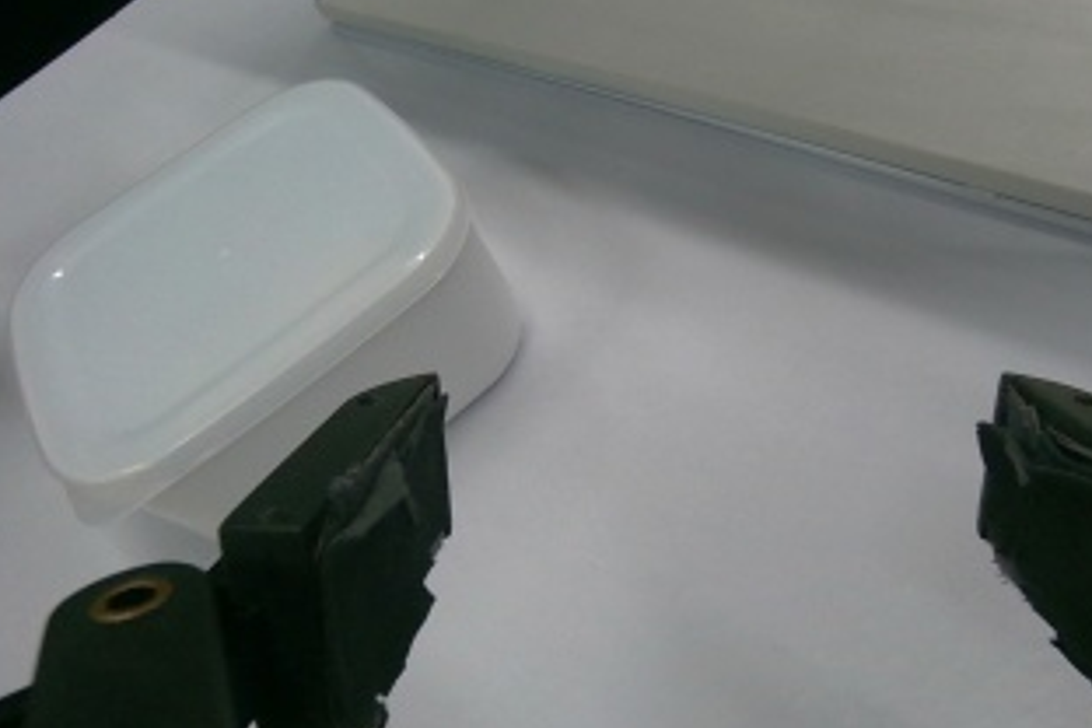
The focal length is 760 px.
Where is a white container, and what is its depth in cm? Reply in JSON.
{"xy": [278, 281], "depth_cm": 20.0}
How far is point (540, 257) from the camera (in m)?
0.27
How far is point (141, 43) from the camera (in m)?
0.43
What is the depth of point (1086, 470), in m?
0.08
